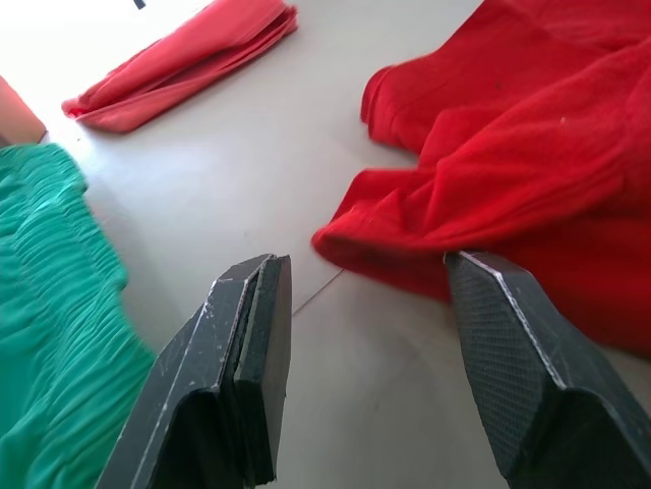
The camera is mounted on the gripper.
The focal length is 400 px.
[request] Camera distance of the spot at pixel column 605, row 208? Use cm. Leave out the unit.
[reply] 8.6
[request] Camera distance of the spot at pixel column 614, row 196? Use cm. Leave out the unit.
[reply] 8.4
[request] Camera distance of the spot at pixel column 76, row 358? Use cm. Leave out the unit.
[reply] 8.9
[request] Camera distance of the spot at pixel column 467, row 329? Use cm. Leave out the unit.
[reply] 8.3
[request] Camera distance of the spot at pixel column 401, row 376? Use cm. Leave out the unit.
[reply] 9.9
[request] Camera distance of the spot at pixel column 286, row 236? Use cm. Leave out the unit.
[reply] 14.6
